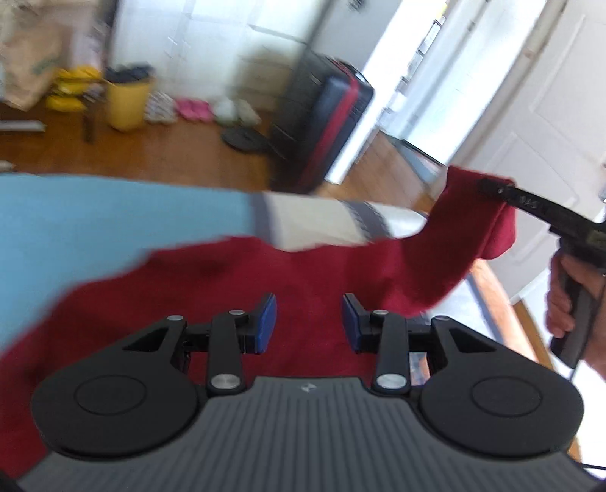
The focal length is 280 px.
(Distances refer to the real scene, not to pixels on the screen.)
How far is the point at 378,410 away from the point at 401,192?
1823 millimetres

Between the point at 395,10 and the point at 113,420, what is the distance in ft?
4.22

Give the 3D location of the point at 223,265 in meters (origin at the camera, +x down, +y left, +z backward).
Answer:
(0.026, 0.079, -0.255)

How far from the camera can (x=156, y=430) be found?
1.63 inches

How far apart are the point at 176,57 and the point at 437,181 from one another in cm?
189.4

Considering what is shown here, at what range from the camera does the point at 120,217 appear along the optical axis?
277 mm

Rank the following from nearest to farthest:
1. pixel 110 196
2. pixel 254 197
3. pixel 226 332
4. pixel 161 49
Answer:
pixel 226 332
pixel 110 196
pixel 254 197
pixel 161 49

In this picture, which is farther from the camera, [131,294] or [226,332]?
[131,294]

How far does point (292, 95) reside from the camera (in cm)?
101.2

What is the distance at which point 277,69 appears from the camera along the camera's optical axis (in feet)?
4.97

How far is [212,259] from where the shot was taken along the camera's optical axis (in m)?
0.25

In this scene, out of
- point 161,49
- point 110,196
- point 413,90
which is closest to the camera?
point 110,196

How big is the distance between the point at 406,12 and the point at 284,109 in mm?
673

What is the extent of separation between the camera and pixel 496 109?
1420 mm

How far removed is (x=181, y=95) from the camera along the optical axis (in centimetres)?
136.5

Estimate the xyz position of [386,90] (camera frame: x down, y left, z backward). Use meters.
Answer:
(-0.649, -0.338, -1.111)

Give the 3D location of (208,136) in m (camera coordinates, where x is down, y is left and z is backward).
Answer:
(-0.495, 0.490, -1.275)

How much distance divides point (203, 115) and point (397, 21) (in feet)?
3.46

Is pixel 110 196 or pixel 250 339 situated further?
pixel 110 196

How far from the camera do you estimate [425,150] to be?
8.549ft

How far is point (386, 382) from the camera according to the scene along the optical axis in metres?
0.06

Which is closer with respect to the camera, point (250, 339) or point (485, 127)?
point (250, 339)

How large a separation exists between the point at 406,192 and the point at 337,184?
2.004ft
